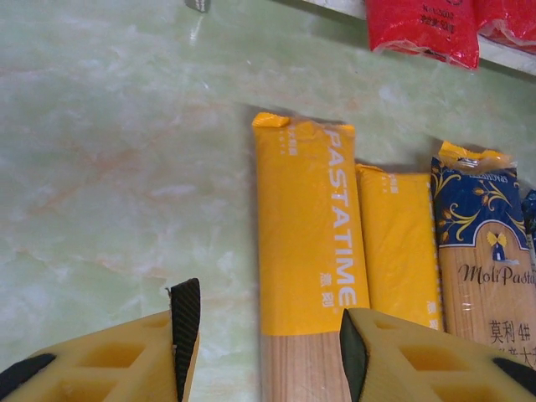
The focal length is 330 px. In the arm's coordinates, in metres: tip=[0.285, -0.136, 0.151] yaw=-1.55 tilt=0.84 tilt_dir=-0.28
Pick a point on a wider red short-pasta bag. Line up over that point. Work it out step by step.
Wider red short-pasta bag: at (432, 28)
Spot straight below the gripper: (207, 297)
Gap right in the image ≈ 0.126 m
Gap up in the image ≈ 0.176 m
Image right, in the arm's axes = (cos(yaw), sin(yaw)) = (cos(-1.55), sin(-1.55)) = (0.021, -1.000)
Image up, in the arm's axes = (-sin(yaw), cos(yaw)) = (1.000, 0.021)
Move = gap right × image right + gap up × image up = 0.126 × (0.021, -1.000) + 0.176 × (1.000, 0.021) = (0.179, -0.122) m
New position = tip + move = (0.285, -0.136) + (0.179, -0.122) = (0.464, -0.258) m
Distance to move = √(0.179² + (-0.122)²) = 0.217 m
Lined up before moving (within 0.02 m)? 0.217 ≥ 0.02, so no
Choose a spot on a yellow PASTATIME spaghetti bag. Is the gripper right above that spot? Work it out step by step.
Yellow PASTATIME spaghetti bag: at (397, 215)
Spot straight below the gripper: (207, 297)
Gap right in the image ≈ 0.139 m
Gap up in the image ≈ 0.064 m
Image right, in the arm's axes = (cos(yaw), sin(yaw)) = (cos(-1.55), sin(-1.55)) = (0.021, -1.000)
Image up, in the arm's axes = (-sin(yaw), cos(yaw)) = (1.000, 0.021)
Move = gap right × image right + gap up × image up = 0.139 × (0.021, -1.000) + 0.064 × (1.000, 0.021) = (0.067, -0.138) m
New position = tip + move = (0.285, -0.136) + (0.067, -0.138) = (0.352, -0.274) m
Distance to move = √(0.067² + (-0.138)²) = 0.153 m
Lined up (within 0.02 m)? 0.153 ≥ 0.02, so no
